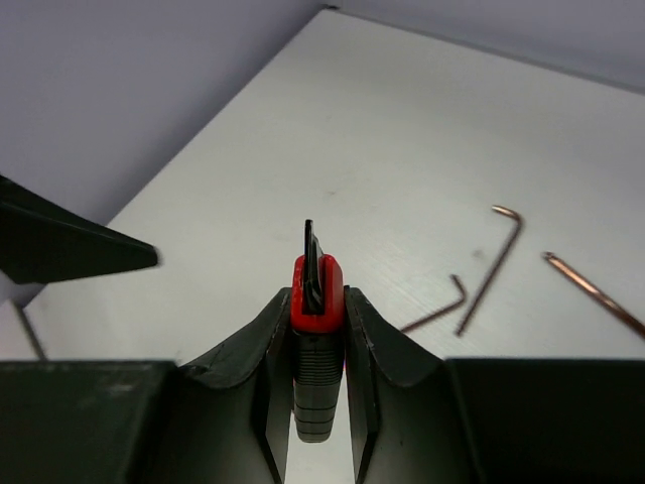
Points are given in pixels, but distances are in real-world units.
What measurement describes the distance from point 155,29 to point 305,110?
0.790 feet

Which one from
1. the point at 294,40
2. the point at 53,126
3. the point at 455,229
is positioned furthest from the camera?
the point at 294,40

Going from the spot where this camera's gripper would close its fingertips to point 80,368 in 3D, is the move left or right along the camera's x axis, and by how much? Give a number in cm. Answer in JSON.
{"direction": "left", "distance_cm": 2.1}

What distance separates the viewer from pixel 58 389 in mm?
32

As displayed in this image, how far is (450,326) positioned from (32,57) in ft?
1.891

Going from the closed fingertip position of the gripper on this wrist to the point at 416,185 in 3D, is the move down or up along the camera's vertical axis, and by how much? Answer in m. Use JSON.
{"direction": "up", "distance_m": 0.086}

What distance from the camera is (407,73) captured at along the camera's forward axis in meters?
0.561

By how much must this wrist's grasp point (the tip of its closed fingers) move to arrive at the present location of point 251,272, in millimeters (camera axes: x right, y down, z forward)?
(-83, 19, 340)

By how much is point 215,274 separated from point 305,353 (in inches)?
16.30

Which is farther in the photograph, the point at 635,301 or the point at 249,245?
the point at 249,245

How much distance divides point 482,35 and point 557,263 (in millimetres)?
348

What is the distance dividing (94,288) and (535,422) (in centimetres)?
63.7

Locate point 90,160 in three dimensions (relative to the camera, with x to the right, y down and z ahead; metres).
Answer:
(-0.340, -0.118, 0.586)

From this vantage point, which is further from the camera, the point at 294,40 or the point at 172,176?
the point at 294,40

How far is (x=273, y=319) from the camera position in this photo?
107mm

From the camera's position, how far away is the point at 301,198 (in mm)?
518

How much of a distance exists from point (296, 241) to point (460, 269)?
0.193 meters

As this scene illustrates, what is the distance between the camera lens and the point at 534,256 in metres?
0.388

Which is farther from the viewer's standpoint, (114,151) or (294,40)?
(294,40)

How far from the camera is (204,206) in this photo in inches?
22.47

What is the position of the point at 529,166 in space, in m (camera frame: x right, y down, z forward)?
(0.232, -0.081, 0.434)

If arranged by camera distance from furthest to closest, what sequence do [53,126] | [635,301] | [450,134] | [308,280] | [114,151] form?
1. [114,151]
2. [53,126]
3. [450,134]
4. [635,301]
5. [308,280]

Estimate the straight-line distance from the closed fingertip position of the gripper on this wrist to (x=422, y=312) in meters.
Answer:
0.276

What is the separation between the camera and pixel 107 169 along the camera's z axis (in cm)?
61.0

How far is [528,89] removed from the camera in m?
0.481

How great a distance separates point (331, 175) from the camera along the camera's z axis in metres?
0.519

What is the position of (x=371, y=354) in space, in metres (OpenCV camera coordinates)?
(0.011, 0.024, 0.082)
